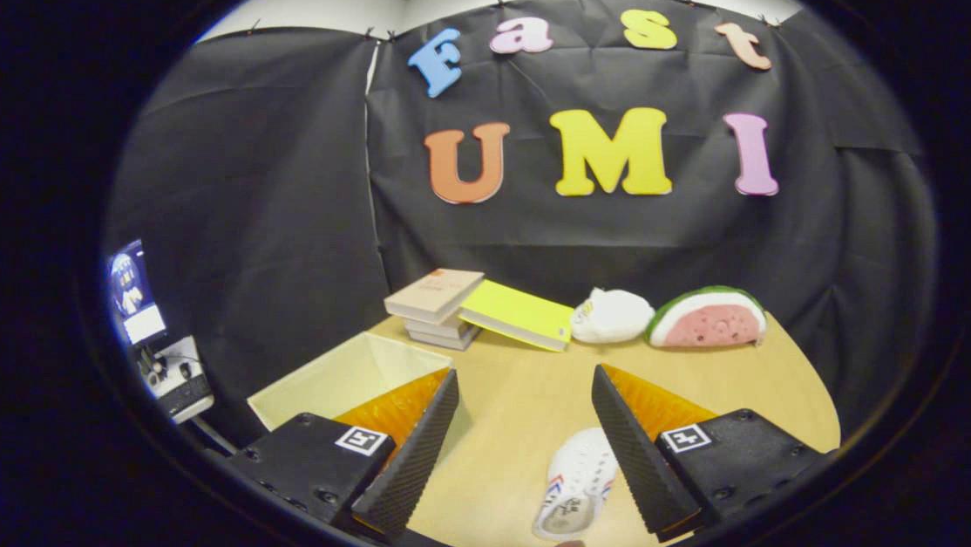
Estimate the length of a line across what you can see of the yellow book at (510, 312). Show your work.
True size ≈ 25.6 cm
Edge pixels: (467, 298), (570, 332)
Size in the image = √((570 - 467)² + (332 - 298)²) = 108 px
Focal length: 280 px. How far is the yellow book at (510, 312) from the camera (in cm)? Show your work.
Distance from the camera = focal length × true size / size in the image = 280 × 25.6 / 108 = 66.4 cm
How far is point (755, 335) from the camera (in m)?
0.448
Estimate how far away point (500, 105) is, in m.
0.832
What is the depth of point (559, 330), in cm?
61.9
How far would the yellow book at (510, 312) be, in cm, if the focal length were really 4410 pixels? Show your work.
Distance from the camera = focal length × true size / size in the image = 4410 × 25.6 / 108 = 1045.3 cm
